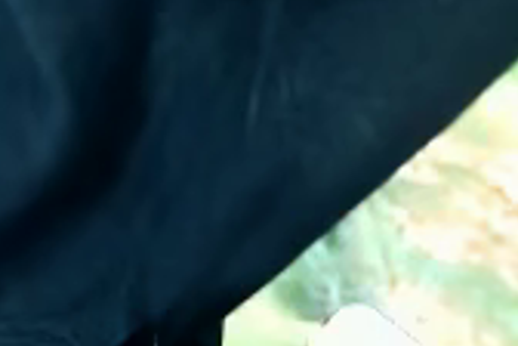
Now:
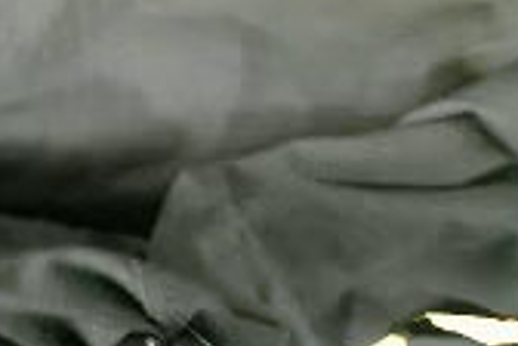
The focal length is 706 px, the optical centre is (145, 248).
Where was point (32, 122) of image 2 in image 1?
out of view
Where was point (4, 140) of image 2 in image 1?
out of view
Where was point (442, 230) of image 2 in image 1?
out of view
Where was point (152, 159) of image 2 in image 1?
out of view
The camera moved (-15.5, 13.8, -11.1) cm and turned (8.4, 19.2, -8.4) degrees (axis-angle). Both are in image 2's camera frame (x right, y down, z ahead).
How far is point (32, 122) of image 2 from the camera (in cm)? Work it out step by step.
In image 1: out of view, so can't triangulate
Depth: about 25.9 cm
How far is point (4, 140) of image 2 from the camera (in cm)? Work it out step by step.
In image 1: out of view, so can't triangulate
Depth: about 26.0 cm
